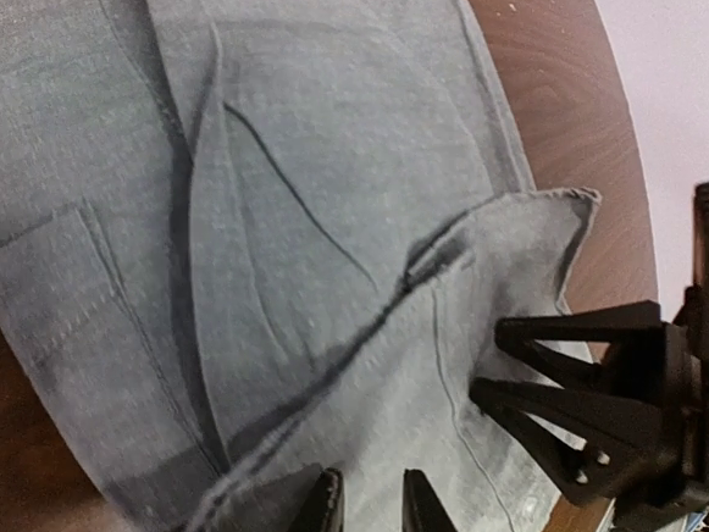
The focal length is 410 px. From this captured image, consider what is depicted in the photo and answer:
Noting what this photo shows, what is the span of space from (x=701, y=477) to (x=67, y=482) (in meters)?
0.202

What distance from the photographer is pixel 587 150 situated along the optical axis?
1.021ft

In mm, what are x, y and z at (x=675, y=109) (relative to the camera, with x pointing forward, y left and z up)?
(433, -456, 228)

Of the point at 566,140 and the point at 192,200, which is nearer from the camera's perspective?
the point at 192,200

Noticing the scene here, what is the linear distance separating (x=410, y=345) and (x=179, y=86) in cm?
10.3

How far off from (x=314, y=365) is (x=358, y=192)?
52mm

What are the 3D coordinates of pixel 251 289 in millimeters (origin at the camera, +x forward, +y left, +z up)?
(103, 26, -6)

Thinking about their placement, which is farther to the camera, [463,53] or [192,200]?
[463,53]

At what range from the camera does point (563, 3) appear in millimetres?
325

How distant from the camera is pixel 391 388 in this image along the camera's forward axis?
0.125 meters

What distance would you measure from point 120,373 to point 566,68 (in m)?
0.380

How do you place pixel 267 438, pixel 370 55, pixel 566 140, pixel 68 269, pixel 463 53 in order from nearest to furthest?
pixel 68 269 → pixel 267 438 → pixel 370 55 → pixel 463 53 → pixel 566 140

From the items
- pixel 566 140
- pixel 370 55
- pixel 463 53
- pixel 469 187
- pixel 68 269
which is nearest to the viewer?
pixel 68 269

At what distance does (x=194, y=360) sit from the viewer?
97mm

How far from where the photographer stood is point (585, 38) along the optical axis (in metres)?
0.356

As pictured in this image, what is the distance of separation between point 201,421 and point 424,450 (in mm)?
79

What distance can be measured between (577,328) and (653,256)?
1.505 ft

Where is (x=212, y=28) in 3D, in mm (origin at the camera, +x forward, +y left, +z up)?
(93, 38, 63)

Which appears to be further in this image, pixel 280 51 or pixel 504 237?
pixel 504 237

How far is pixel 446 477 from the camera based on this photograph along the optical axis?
0.141 metres

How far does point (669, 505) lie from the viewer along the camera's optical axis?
0.099 metres

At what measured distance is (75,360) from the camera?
0.080m

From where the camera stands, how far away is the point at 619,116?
1.335 ft
